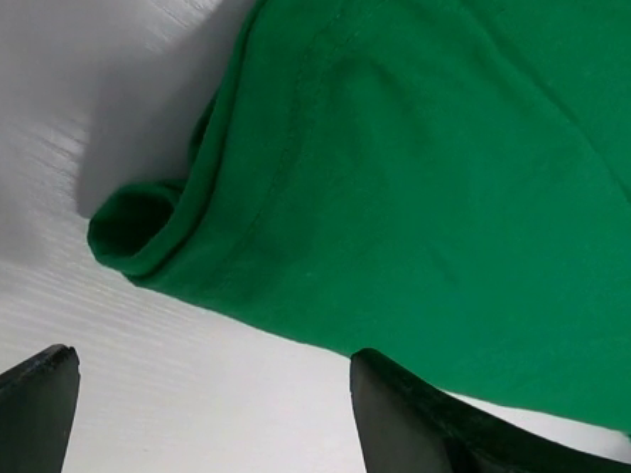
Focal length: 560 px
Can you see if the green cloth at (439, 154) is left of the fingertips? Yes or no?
No.
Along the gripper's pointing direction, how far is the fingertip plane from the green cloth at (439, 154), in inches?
2.2in.
